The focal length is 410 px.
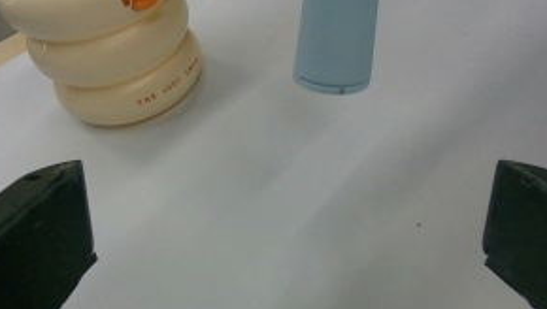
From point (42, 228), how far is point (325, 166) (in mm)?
172

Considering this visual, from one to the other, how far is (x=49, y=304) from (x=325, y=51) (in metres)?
0.122

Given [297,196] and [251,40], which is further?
[251,40]

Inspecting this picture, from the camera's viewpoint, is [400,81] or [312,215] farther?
[400,81]

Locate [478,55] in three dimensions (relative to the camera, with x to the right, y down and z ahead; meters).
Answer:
(0.135, -0.066, 0.274)

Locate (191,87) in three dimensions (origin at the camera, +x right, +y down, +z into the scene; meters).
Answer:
(-0.059, -0.048, 0.292)

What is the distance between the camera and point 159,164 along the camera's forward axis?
246mm

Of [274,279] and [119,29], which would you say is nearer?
[274,279]

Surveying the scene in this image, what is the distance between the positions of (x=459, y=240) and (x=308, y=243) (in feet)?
0.225

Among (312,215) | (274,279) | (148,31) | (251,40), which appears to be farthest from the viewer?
(251,40)

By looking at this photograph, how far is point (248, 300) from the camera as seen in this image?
184 millimetres

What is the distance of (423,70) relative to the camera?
0.892ft

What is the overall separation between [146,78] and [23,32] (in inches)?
2.75

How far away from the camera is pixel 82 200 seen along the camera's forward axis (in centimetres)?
8.4

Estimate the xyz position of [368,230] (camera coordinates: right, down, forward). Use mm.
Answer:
(46, 37, 200)

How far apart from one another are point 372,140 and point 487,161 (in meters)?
0.059

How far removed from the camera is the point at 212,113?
0.886ft

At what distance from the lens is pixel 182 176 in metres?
0.238

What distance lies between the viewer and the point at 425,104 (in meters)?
0.251

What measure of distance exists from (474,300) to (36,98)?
318 mm

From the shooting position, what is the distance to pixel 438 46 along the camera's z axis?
28.6cm

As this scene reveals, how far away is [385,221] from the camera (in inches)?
7.96

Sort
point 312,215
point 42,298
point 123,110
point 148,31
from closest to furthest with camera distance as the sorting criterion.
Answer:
point 42,298
point 312,215
point 148,31
point 123,110
